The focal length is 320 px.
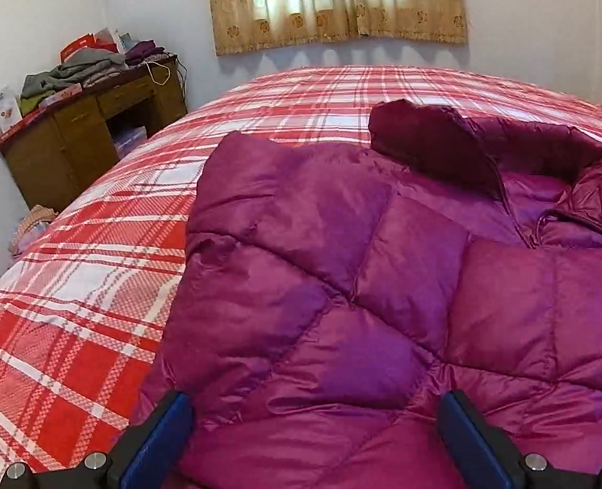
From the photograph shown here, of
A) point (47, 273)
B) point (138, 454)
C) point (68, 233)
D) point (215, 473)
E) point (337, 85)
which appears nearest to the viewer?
point (138, 454)

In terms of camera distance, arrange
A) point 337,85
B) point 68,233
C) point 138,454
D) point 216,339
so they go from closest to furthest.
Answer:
point 138,454 → point 216,339 → point 68,233 → point 337,85

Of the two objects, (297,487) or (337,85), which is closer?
(297,487)

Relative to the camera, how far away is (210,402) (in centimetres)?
10.7

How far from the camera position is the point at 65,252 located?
25.3 cm

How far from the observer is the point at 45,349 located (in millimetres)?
156

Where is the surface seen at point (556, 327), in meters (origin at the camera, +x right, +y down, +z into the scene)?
(0.109, 0.030, 0.103)

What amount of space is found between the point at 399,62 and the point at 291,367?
2.025 m

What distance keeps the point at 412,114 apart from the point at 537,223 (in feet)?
0.376

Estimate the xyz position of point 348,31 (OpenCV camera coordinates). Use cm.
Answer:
(25.9, -127.7, 158.8)

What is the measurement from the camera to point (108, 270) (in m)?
0.213

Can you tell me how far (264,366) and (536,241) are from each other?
0.172 meters

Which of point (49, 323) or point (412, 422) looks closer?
point (412, 422)

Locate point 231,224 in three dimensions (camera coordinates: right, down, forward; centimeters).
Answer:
(-3.2, -1.0, 14.7)

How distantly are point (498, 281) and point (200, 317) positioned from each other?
133 millimetres

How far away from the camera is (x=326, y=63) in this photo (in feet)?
5.902

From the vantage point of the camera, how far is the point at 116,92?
1.364m

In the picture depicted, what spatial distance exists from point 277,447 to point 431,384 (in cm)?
6.6

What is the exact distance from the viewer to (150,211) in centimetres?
27.5

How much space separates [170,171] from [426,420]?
35.3cm

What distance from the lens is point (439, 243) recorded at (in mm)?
151

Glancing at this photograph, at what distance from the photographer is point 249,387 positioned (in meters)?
0.108

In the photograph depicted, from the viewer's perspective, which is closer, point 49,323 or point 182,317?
point 182,317
